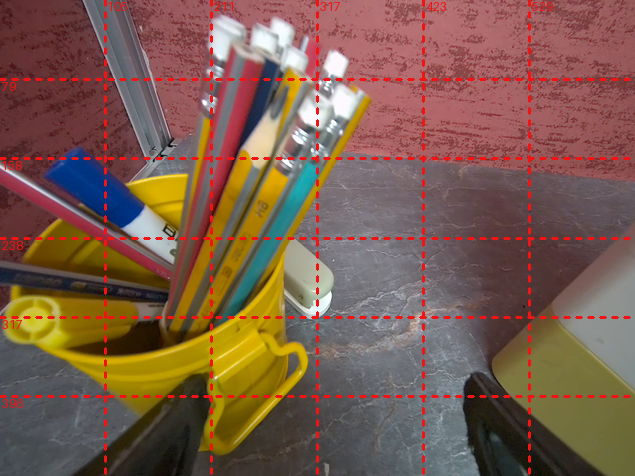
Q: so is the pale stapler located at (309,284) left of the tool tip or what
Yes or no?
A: yes
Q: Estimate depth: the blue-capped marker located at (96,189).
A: around 10.9cm
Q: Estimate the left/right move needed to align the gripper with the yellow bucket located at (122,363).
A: left by 6.1cm
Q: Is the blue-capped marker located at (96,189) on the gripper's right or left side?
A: left
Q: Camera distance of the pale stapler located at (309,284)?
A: around 19.4cm
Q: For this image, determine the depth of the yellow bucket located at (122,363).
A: around 7.7cm
